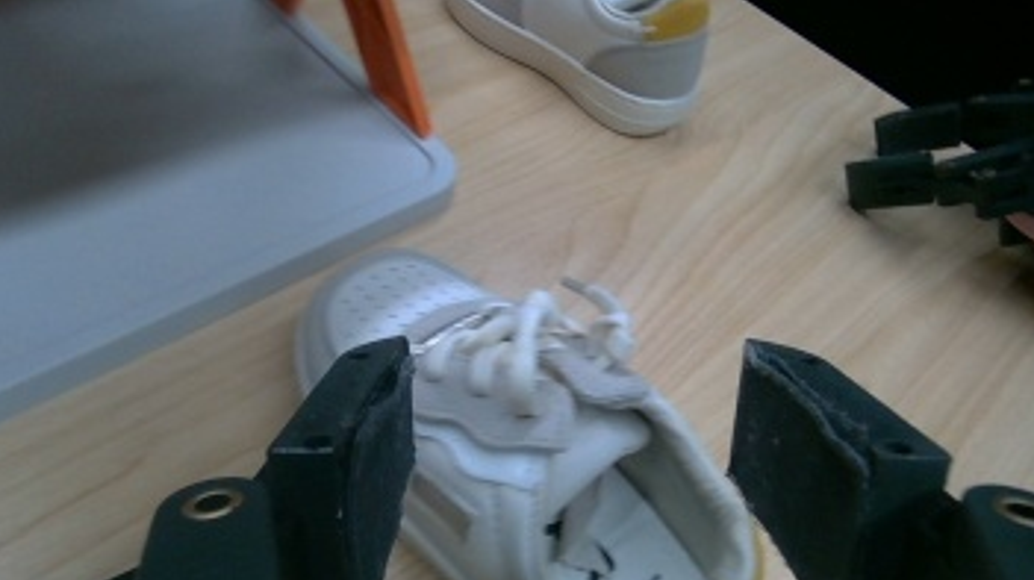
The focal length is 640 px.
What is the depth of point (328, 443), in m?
0.07
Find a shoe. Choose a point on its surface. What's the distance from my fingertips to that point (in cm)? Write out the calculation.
Where the fingertips would meet: at (567, 393), depth: about 11.4 cm
Shoe: at (578, 522), depth: about 17.8 cm
Forward = object depth - fingertip depth = 17.8 - 11.4 = 6.4 cm
Right of the fingertips: about 0.9 cm
Down from the fingertips: about 4.0 cm
Distance = sqrt(forward^2 + right^2 + down^2) = sqrt(6.4^2 + 0.9^2 + 4.0^2) = 7.6 cm
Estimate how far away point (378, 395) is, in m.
0.09
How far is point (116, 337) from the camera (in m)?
0.20
